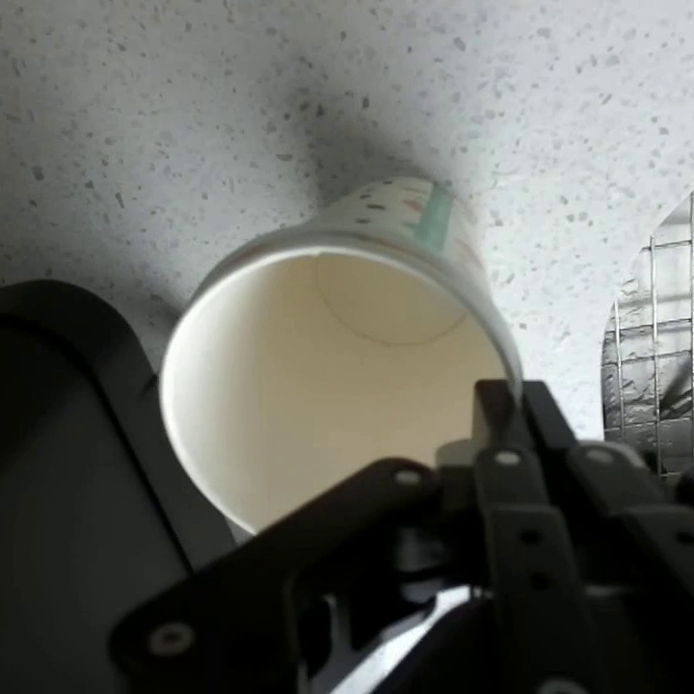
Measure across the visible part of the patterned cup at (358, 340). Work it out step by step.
Real span ≈ 8.3 cm
Edge pixels: (162, 416), (489, 290)
Apparent span = √((489 - 162)² + (416 - 290)²) = 350 px
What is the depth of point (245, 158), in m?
0.267
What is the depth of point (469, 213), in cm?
26.5
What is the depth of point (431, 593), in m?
0.125
